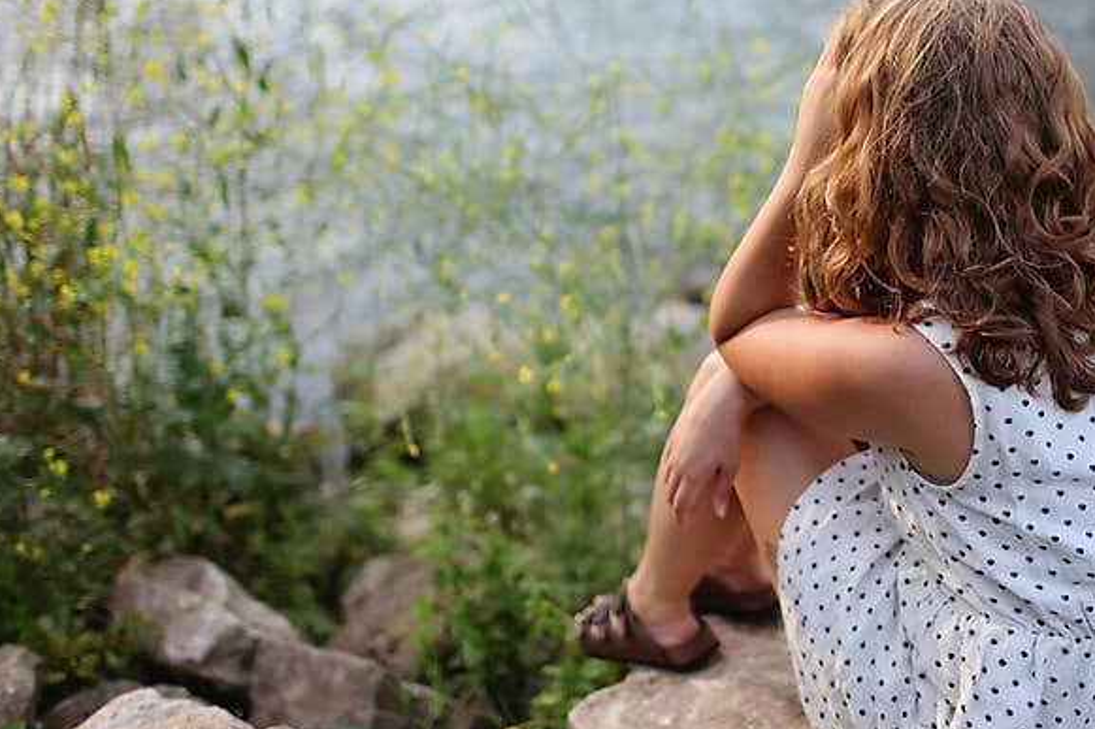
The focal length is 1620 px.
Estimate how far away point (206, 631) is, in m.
2.758
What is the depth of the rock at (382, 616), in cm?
317.0
